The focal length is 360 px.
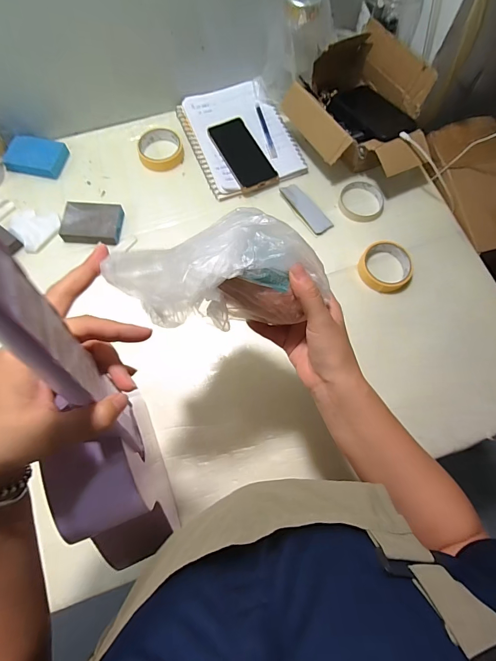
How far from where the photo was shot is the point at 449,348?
23.99 inches

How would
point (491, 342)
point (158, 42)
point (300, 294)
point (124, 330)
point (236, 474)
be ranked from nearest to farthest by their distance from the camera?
point (124, 330) → point (300, 294) → point (236, 474) → point (491, 342) → point (158, 42)

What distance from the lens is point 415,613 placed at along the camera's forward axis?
0.600ft

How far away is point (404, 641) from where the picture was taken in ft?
0.555

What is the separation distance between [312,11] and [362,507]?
0.724m

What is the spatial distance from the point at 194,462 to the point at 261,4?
82.3 centimetres

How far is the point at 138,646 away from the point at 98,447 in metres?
0.127

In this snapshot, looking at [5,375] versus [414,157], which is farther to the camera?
[414,157]

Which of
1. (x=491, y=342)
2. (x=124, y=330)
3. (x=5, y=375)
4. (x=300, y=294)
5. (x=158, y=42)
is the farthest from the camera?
(x=158, y=42)

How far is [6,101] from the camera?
629mm

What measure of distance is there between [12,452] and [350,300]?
52.0 cm

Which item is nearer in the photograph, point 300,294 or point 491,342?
point 300,294

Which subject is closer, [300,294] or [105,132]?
[300,294]

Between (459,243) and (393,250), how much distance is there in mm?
131

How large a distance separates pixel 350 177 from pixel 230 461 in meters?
0.565

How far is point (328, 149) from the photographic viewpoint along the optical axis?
64.6 cm

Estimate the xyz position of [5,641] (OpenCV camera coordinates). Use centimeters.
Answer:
(-16.9, 21.7, 25.1)

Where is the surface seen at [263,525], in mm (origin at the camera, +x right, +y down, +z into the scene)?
(11, 134, 247)

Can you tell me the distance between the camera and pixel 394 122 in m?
0.647

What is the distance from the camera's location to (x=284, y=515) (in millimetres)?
252

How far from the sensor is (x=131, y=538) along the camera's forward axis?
0.370m

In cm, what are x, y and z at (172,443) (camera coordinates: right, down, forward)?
(-11.2, 16.8, 53.6)

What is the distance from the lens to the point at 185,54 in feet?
2.317
